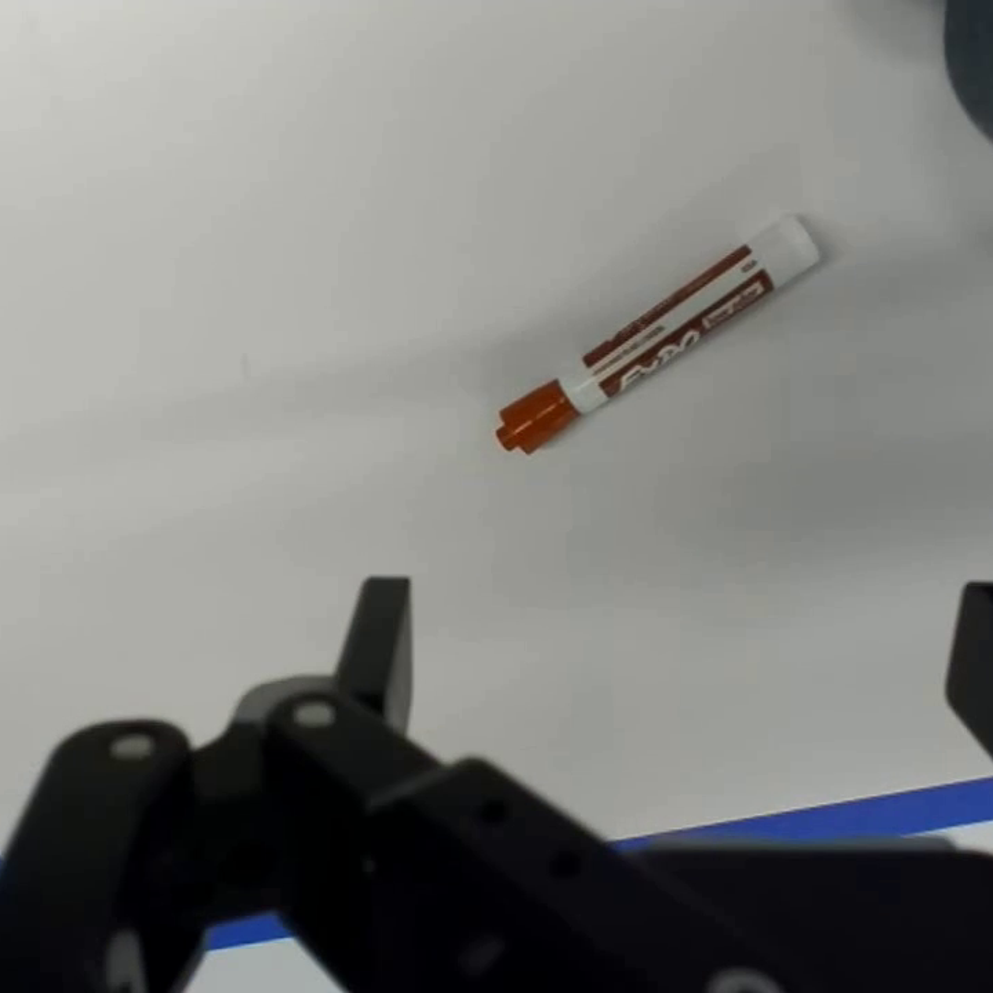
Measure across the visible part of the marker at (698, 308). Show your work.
Actual span ≈ 12.1 cm
Edge pixels: (502, 443), (809, 234)
Span in the image = √((809 − 502)² + (443 − 234)²) = 371 px
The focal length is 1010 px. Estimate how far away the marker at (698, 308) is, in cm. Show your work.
Depth = focal length × actual span / span in the image = 1010 × 12.1 / 371 = 32.9 cm
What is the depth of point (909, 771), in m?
0.419
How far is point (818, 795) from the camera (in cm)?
42.3
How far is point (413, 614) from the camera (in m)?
0.385
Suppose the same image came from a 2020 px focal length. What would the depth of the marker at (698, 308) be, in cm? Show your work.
Depth = focal length × actual span / span in the image = 2020 × 12.1 / 371 = 65.9 cm
